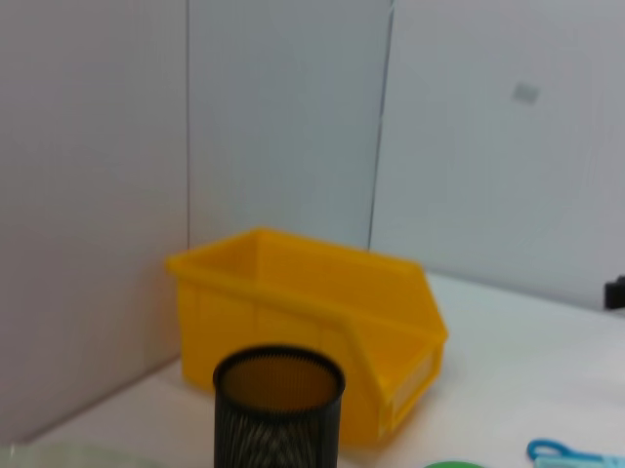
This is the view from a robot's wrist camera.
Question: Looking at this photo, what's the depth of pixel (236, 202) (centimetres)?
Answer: 63.6 cm

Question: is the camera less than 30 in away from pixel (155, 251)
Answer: Yep

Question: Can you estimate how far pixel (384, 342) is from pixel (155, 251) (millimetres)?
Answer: 229 mm

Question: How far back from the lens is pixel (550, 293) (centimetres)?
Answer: 81.9 cm

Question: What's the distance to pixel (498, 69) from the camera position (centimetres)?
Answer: 79.0 cm

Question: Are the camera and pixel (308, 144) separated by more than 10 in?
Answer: Yep

